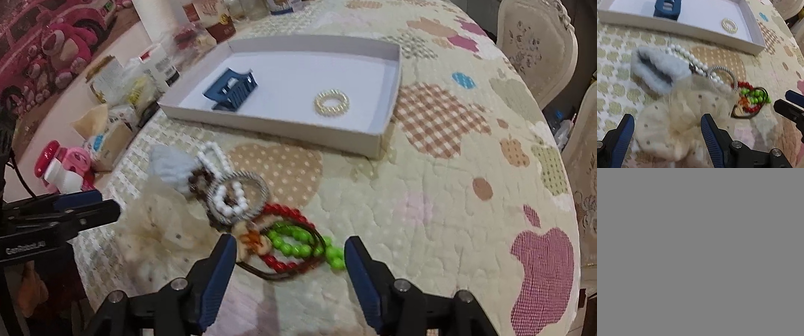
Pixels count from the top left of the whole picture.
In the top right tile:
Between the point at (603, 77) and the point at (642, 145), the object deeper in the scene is the point at (603, 77).
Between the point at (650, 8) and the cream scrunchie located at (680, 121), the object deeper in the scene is the point at (650, 8).
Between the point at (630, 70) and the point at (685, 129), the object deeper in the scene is the point at (630, 70).
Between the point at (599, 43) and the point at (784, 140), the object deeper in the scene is the point at (784, 140).
